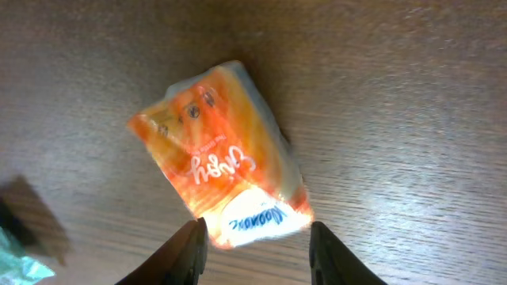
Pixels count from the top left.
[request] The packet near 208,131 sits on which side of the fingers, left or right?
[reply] left
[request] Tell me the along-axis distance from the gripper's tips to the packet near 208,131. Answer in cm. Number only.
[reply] 2.3
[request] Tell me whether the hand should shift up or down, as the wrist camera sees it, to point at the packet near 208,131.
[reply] up
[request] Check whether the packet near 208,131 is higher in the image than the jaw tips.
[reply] yes
